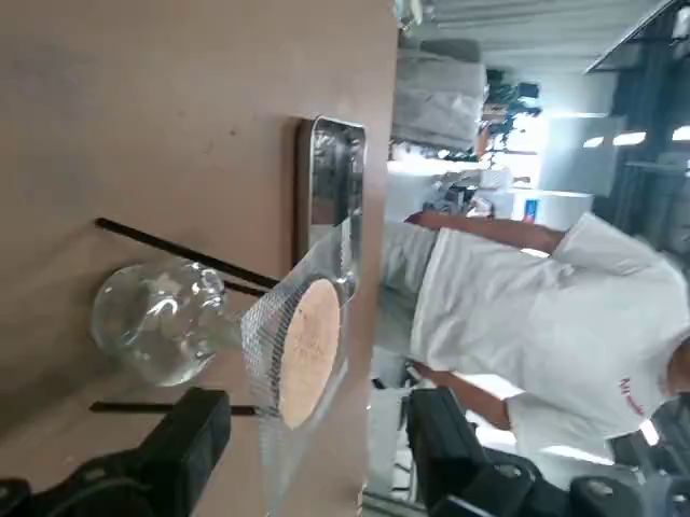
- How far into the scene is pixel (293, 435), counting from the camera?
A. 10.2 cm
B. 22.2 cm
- B. 22.2 cm
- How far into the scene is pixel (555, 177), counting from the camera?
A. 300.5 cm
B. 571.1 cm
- B. 571.1 cm
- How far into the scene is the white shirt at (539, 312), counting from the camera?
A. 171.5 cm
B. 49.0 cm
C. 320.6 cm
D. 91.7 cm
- D. 91.7 cm
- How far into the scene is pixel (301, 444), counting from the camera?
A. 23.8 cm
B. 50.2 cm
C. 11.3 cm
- A. 23.8 cm
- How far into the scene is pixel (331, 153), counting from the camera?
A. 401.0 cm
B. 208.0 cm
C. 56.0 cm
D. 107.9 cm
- C. 56.0 cm
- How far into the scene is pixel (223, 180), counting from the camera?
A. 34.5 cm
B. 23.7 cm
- A. 34.5 cm
